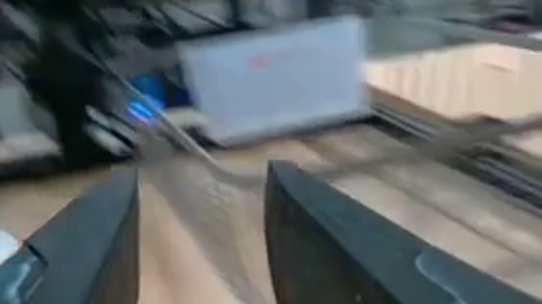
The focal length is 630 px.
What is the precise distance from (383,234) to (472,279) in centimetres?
1.3

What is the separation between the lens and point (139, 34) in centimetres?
65.1

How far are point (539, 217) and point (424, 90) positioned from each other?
41.4 centimetres

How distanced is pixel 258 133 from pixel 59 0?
0.825 ft

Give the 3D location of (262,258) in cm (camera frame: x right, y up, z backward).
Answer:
(-1.0, -8.7, -54.1)

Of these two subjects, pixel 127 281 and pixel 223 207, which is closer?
pixel 127 281

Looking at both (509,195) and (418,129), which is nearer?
(509,195)

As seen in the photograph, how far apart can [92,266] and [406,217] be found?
539 mm

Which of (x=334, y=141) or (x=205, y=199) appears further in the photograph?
(x=334, y=141)

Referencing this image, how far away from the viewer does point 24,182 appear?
73.9 centimetres

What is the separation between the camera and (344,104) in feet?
2.315

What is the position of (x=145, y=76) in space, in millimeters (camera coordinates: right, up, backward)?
(-140, 83, -688)

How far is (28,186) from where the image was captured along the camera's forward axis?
724 millimetres

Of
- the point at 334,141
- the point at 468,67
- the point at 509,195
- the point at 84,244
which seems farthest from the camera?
the point at 468,67

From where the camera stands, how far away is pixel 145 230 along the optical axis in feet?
1.961

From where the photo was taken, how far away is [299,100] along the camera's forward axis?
689 millimetres

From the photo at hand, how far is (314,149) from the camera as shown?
0.763 metres

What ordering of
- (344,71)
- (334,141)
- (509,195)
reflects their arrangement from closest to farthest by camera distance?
(509,195)
(344,71)
(334,141)

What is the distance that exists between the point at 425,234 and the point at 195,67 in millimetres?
268

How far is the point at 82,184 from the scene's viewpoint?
28.33 inches

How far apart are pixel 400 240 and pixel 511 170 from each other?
61.9 centimetres

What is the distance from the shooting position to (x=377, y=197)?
0.627m

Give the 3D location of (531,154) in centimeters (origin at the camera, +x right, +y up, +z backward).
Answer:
(25.5, -0.1, -70.0)
